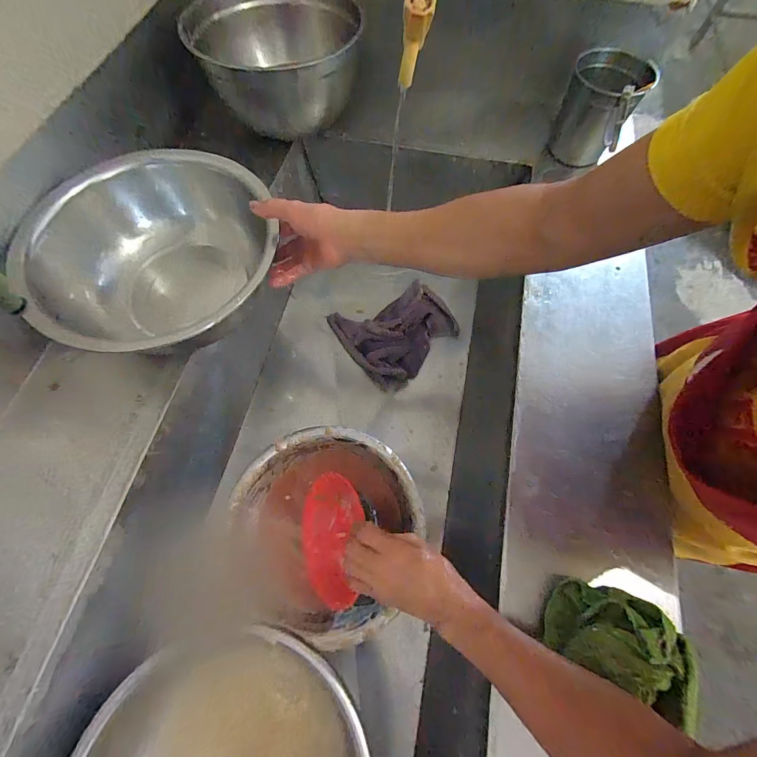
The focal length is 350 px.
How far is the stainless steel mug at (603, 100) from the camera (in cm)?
64.9
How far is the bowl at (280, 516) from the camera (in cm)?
54.0
